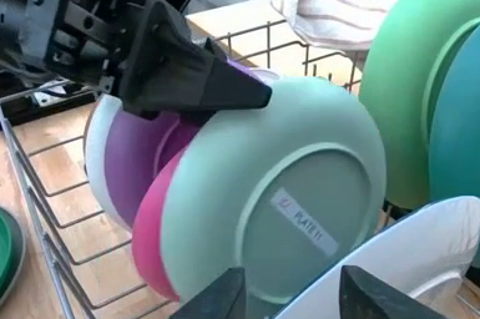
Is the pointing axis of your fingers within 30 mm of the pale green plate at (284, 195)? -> yes
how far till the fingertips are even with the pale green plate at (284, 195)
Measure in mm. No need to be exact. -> That'd be 145 mm.
